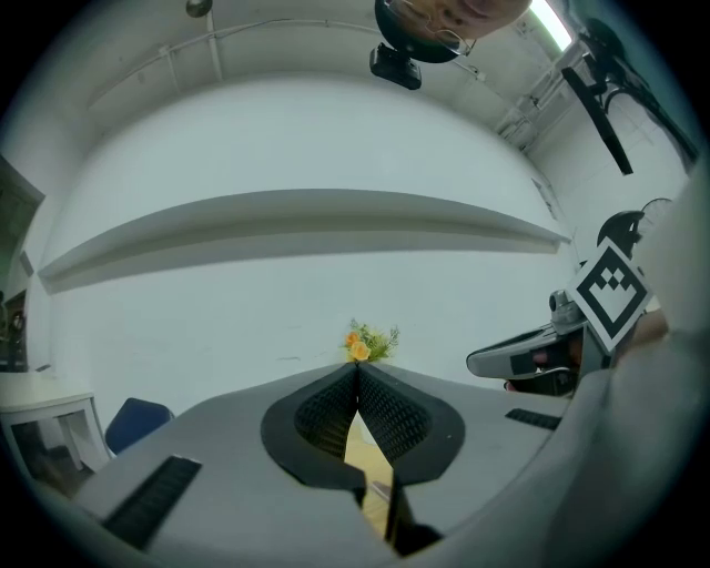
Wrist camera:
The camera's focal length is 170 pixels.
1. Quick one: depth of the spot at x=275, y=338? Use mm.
The depth is 525 mm.
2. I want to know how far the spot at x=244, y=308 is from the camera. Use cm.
Depth: 52.7 cm.
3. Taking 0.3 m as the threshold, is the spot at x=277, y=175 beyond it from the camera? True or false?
True.
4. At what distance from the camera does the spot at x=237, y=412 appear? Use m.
I'd say 0.049 m.
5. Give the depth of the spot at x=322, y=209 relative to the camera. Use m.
Estimated at 0.623 m.
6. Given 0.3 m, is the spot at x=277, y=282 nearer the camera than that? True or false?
False.
